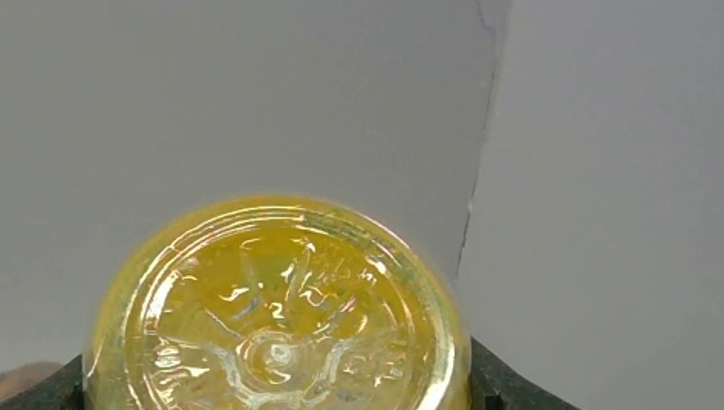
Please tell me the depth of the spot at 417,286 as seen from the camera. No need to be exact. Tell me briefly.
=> Roughly 116 millimetres.
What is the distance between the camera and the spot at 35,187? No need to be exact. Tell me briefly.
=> Its depth is about 528 millimetres.
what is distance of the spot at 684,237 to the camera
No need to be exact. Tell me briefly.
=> It's about 482 millimetres away.
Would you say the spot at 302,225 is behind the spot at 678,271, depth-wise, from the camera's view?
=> No
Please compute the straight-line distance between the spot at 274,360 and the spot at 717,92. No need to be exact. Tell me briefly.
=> About 424 millimetres apart.
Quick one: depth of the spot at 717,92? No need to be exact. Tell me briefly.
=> Looks like 442 millimetres.
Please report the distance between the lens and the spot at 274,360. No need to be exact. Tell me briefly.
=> I'd estimate 105 millimetres.
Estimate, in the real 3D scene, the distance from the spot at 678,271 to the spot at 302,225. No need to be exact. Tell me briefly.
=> Close to 444 millimetres.
